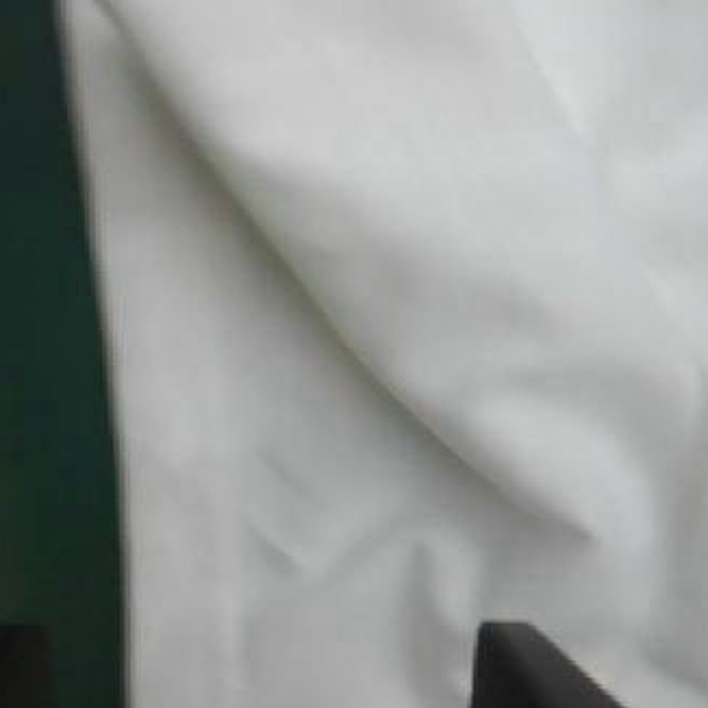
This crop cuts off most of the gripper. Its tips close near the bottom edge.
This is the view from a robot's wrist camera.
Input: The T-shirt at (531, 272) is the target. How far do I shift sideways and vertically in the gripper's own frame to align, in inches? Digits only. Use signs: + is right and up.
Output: 1.9, 1.1
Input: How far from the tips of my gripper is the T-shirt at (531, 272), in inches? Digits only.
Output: 4.1
